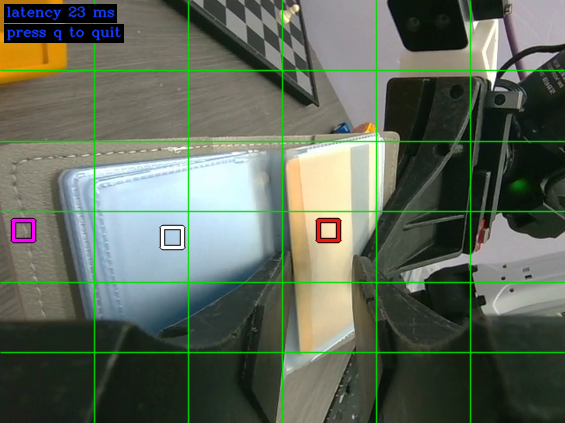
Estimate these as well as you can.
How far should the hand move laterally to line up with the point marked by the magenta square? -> About 2.6 inches left, I think.
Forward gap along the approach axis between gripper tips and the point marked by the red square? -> 0.6 inches along the approach axis.
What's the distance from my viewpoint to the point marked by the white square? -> Looks like 4.4 inches.
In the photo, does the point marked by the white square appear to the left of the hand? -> Yes.
